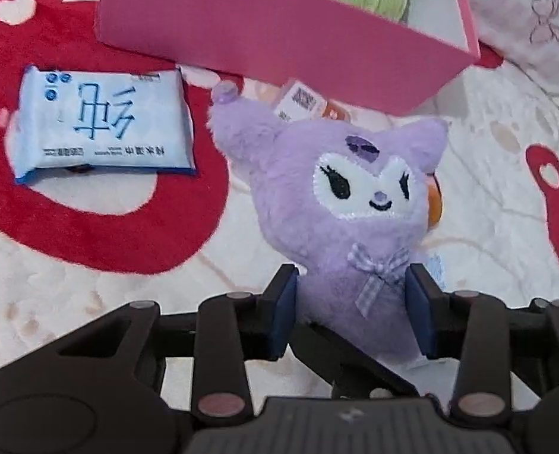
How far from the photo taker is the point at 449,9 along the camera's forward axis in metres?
0.340

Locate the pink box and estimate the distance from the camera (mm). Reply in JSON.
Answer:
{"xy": [277, 27], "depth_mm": 285}

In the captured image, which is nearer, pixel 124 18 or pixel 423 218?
pixel 423 218

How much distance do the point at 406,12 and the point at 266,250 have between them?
28.7 centimetres

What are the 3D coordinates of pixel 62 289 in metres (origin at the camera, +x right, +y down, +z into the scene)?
(-0.133, 0.041, 0.245)

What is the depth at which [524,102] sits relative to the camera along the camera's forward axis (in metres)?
0.480

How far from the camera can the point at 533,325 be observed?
88 millimetres

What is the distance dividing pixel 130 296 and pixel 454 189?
0.296 meters

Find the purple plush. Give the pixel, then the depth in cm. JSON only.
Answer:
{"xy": [362, 216], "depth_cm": 15.5}

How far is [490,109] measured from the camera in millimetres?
449

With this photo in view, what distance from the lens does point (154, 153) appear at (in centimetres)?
28.5

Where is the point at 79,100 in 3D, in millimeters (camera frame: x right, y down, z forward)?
(-136, -78, 265)

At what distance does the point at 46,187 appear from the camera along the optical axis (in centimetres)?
26.1

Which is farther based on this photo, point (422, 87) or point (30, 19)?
point (422, 87)

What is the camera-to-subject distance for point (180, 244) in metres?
0.288

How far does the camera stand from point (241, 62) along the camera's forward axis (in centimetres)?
32.6

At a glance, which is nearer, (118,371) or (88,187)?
(118,371)

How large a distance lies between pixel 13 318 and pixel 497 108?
0.507 meters

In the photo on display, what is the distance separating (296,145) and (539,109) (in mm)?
479
